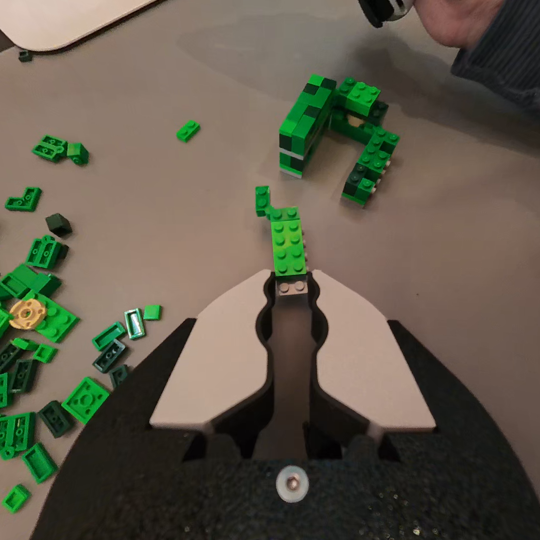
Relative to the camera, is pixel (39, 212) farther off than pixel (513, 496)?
Yep
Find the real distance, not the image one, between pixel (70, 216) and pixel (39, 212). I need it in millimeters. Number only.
20
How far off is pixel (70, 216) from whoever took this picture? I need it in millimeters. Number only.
183
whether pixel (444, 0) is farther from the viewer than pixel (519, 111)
Nope
